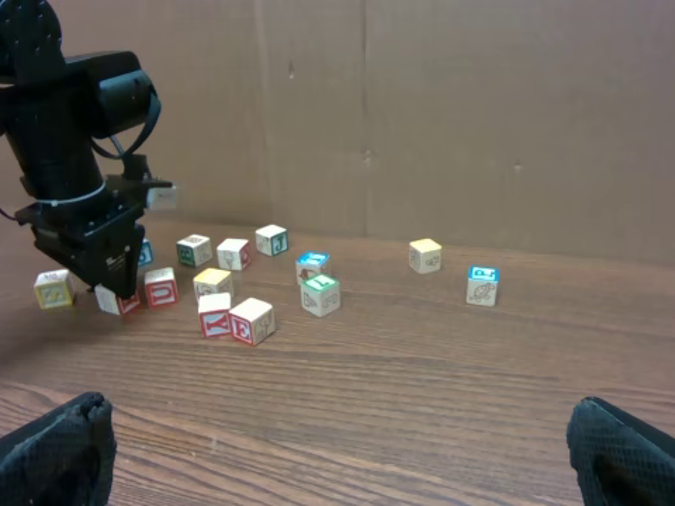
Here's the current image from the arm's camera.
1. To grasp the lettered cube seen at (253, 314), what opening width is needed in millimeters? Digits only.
39
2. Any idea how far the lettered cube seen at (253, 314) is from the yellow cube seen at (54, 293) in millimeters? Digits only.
243
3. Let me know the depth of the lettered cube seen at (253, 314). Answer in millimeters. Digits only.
421
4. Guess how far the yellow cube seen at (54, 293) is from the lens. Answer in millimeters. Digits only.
491
